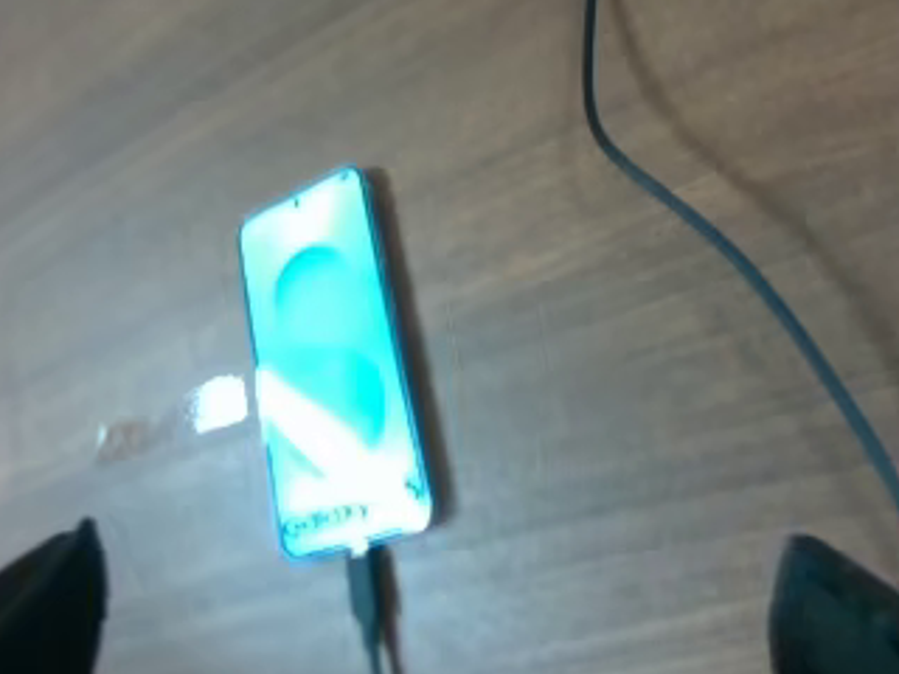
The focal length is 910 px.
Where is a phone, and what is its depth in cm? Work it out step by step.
Position in the image: (330, 377)
Edges: (291, 198), (362, 548)
Size in the image = √((362 − 291)² + (548 − 198)²) = 357 px
Physical size ≈ 14.4 cm
Depth = focal length × physical size ÷ size in the image = 910 × 14.4 ÷ 357 = 36.7 cm
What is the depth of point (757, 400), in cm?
27.6
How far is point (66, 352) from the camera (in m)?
0.445
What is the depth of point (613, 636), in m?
0.281
